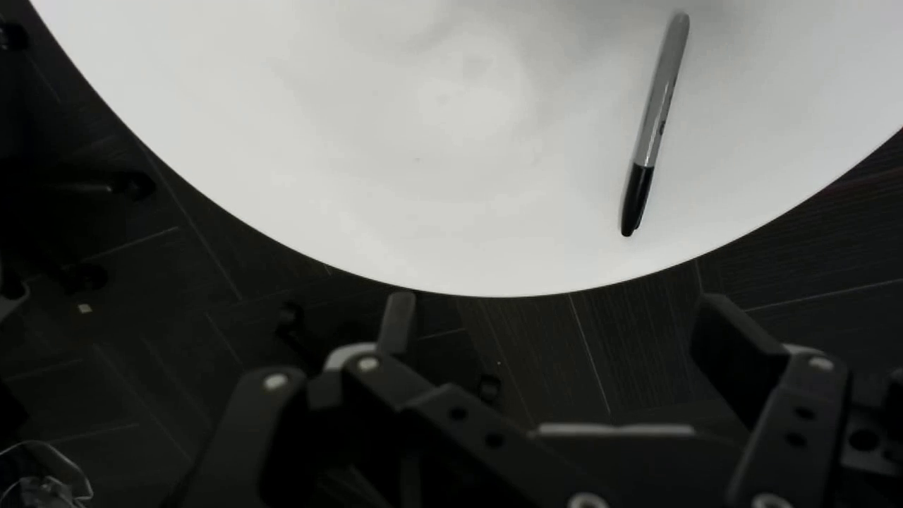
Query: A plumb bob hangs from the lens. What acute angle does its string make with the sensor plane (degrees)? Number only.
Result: 60
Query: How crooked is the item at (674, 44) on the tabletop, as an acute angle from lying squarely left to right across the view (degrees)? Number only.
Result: 86
